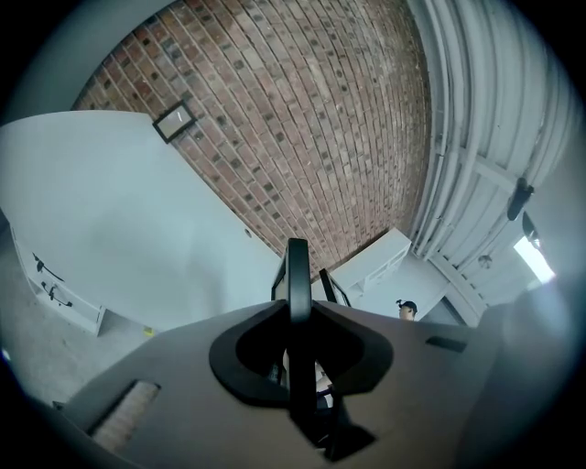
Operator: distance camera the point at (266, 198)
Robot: 26.6in from the camera.
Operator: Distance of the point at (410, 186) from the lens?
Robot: Close to 41.5in.
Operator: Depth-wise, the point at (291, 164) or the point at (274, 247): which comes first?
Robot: Pretty sure it's the point at (291, 164).
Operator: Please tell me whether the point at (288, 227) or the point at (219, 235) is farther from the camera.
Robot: It would be the point at (288, 227).
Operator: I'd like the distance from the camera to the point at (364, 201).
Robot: It's roughly 37.0in from the lens.
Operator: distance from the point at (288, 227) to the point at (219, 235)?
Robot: Somewhere around 20.0in.
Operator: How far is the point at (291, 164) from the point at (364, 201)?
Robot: approx 24.7in
